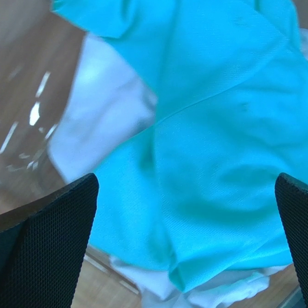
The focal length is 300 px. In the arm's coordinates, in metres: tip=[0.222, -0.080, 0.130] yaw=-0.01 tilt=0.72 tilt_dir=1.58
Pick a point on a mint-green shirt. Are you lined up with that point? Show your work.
Mint-green shirt: pixel (223, 129)
Going straight down, the gripper lands at: (190, 156)
Offset right in the image ≈ 0.023 m
Offset up in the image ≈ 0.016 m
Image right, in the arm's axes = (cos(yaw), sin(yaw)) = (cos(-0.01), sin(-0.01)) = (1.000, -0.010)
Image up, in the arm's axes = (-sin(yaw), cos(yaw)) = (0.010, 1.000)
Move = offset right × image right + offset up × image up = 0.023 × (1.000, -0.010) + 0.016 × (0.010, 1.000) = (0.023, 0.016) m
Target = tip + move = (0.222, -0.080) + (0.023, 0.016) = (0.245, -0.064) m
Length of the move = √(0.023² + 0.016²) = 0.028 m
Lined up (within 0.02 m)? 0.028 ≥ 0.02, so no
